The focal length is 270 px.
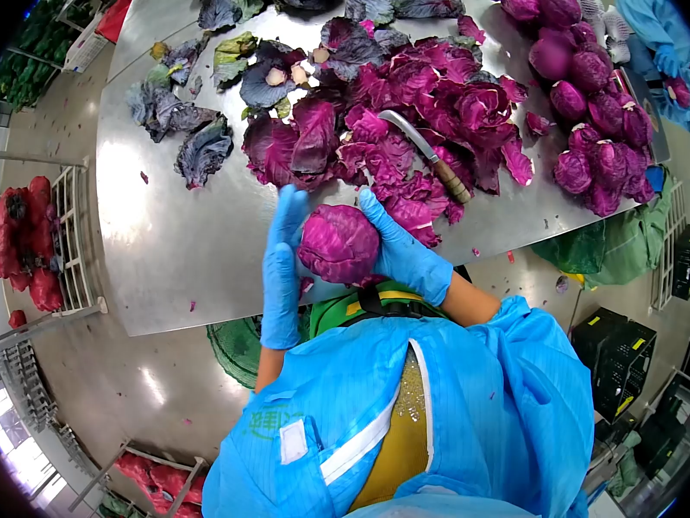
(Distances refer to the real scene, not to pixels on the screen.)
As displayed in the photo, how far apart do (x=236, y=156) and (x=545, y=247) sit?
4.280 ft

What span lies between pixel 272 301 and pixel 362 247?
0.135m

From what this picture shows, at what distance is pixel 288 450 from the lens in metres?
0.156

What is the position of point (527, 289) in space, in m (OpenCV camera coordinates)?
(1.042, 0.178, 1.257)

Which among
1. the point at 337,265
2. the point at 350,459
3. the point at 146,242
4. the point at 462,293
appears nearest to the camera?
the point at 350,459

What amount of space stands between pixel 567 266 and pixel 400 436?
121.6 cm

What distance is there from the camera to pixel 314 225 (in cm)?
29.8

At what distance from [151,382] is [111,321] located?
1.707 feet

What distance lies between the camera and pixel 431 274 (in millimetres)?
309

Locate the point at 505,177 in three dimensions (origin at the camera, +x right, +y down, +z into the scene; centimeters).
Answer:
(30.2, -15.3, 41.8)

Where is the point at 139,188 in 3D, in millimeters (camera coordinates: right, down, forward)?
(-461, -155, 447)

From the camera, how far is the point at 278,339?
342 mm

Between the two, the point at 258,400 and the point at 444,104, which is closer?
the point at 258,400

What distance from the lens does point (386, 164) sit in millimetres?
408

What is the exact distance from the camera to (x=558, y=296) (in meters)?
1.251

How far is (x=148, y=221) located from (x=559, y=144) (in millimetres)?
928

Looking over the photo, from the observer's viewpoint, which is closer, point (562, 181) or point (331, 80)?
point (331, 80)

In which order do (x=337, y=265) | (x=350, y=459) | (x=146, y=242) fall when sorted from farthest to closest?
(x=146, y=242) > (x=337, y=265) > (x=350, y=459)

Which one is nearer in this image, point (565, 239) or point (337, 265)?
point (337, 265)

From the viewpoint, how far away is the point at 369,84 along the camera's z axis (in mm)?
377

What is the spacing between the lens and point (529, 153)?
41.0 cm

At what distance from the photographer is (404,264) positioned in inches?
12.42

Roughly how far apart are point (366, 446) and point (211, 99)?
594mm
